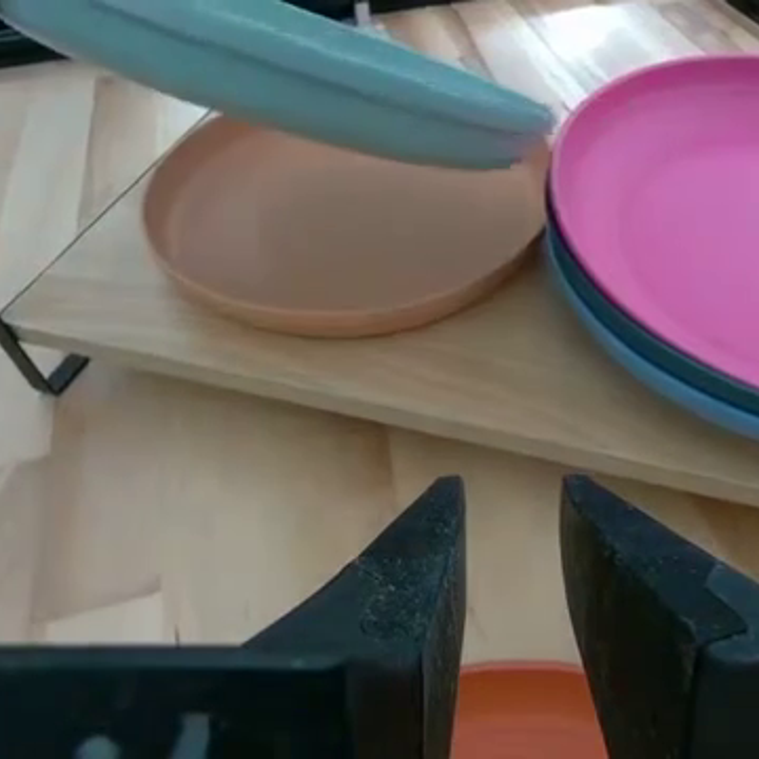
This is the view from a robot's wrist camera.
In a selfie-style mirrored version of this photo, is the orange plate at 523,707 on the left side?
yes
Placing a thin print of this photo face down on a lightbox and looking down through the paper, which side would the orange plate at 523,707 appear on: left or right?
left
